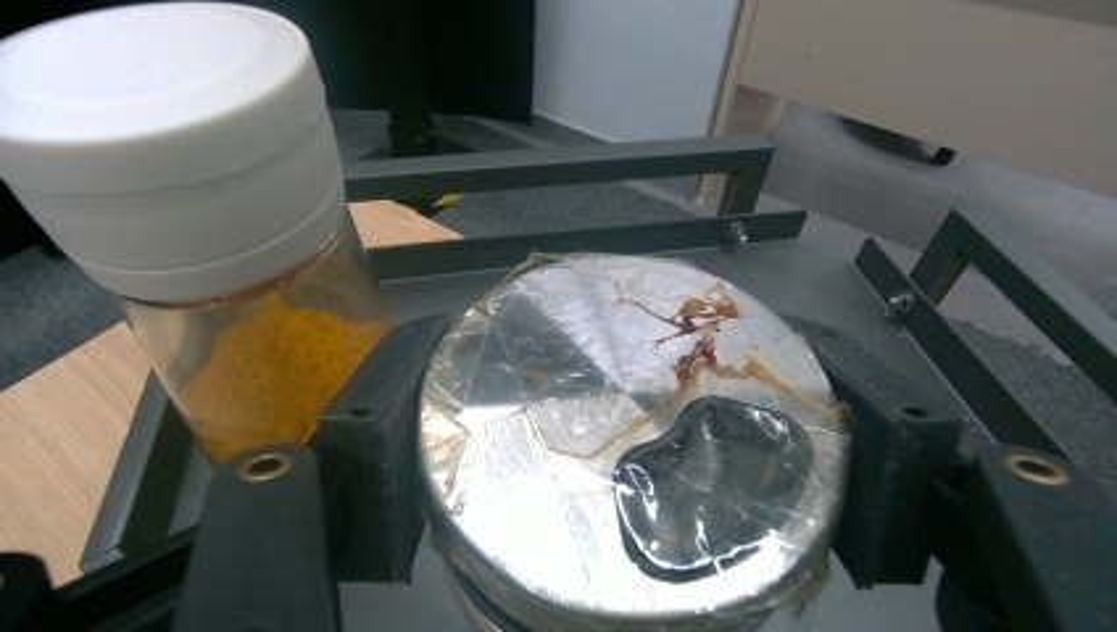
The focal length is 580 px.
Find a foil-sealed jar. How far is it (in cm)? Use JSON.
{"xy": [633, 435], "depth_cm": 7.0}
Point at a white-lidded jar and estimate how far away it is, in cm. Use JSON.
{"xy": [169, 198], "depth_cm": 9.8}
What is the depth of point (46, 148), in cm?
8.8
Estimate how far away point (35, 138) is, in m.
0.088
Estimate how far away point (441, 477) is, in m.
0.068
